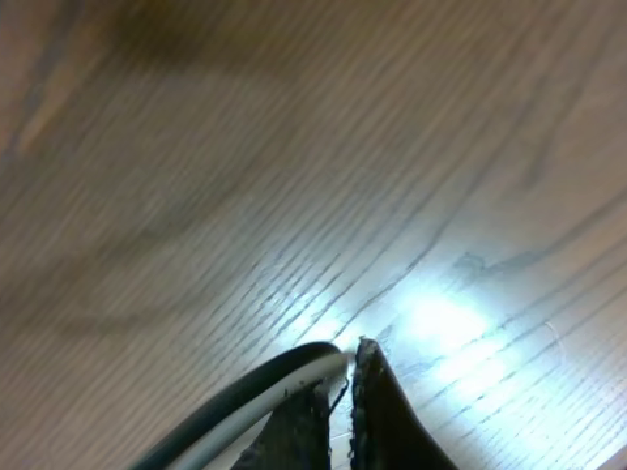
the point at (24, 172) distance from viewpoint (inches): 7.4
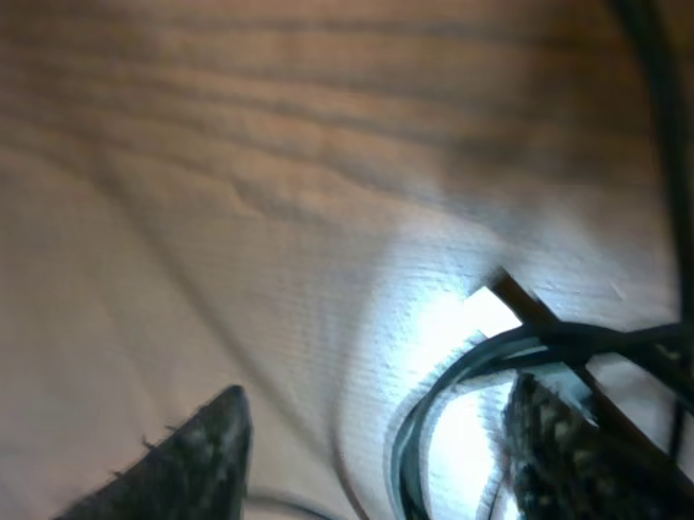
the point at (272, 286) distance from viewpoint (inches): 7.3
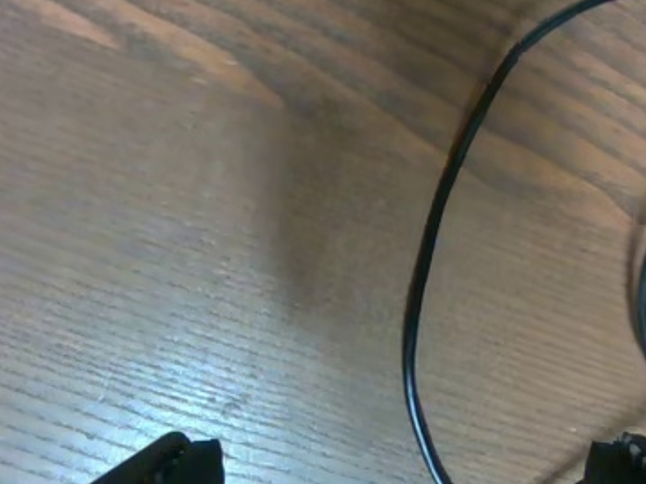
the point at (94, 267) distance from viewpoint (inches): 8.5
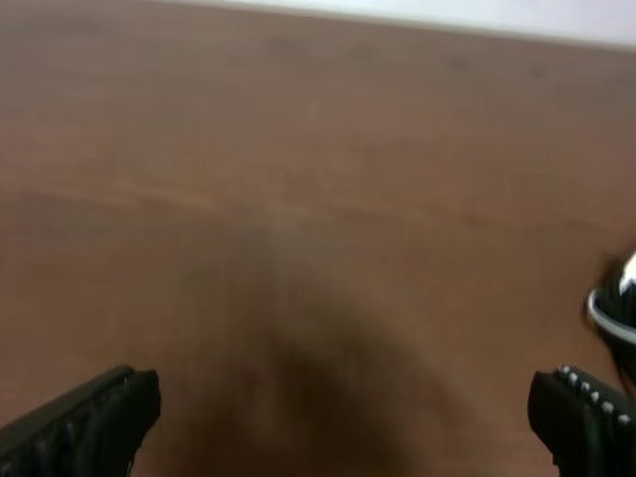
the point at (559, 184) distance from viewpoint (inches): 13.4
